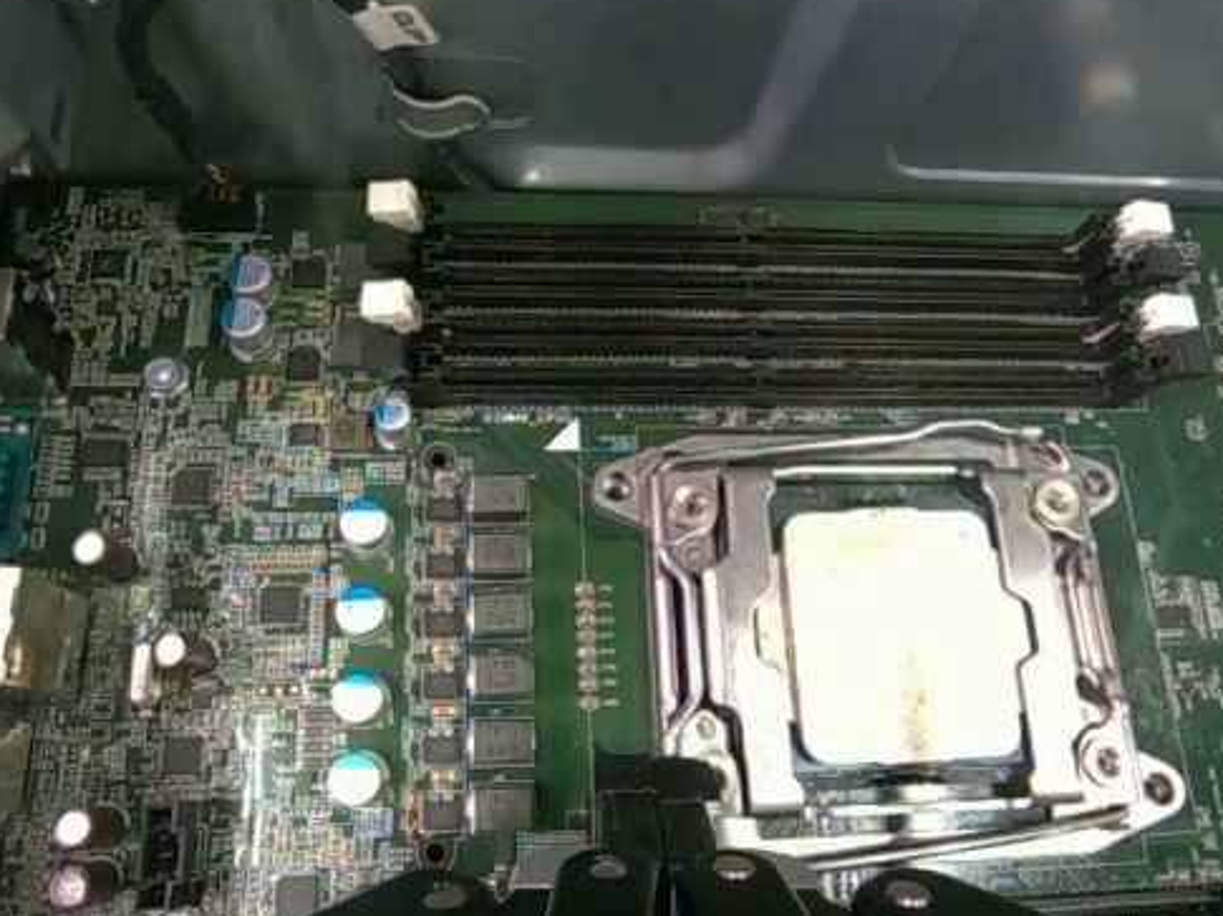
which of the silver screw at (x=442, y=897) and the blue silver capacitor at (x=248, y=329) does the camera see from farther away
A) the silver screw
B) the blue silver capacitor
B

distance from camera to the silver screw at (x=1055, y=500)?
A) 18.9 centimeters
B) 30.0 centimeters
A

